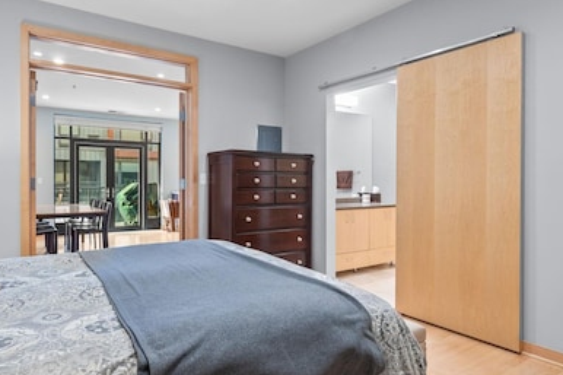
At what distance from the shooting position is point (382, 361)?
1349 mm

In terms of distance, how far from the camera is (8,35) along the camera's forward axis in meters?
2.79

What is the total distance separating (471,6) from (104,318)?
3219mm

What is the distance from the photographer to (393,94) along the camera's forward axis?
597 cm

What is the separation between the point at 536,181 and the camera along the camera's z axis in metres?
2.75

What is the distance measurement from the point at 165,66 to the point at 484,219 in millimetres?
3265

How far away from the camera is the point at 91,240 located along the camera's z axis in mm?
6091

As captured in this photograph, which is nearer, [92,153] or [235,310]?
[235,310]

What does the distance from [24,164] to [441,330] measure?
3618 mm

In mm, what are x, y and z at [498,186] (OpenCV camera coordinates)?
(1447, -12, 2872)

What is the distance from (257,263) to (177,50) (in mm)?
2756

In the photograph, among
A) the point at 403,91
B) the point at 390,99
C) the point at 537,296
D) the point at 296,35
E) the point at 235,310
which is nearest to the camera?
the point at 235,310

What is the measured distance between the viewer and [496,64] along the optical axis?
9.38 ft

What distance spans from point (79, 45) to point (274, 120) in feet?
7.61

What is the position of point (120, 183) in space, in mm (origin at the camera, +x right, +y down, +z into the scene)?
(-3605, -97, 7955)

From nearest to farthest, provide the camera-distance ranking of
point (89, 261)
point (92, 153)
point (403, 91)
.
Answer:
point (89, 261)
point (403, 91)
point (92, 153)

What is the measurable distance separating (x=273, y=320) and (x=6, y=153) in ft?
9.26

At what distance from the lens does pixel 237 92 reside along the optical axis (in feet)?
14.0

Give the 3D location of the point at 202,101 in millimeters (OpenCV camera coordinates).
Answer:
(-874, -920, 3963)

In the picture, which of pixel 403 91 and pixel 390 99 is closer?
pixel 403 91

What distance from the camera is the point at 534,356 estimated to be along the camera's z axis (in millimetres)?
2758

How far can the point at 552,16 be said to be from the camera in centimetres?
268

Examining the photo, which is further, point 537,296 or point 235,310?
point 537,296
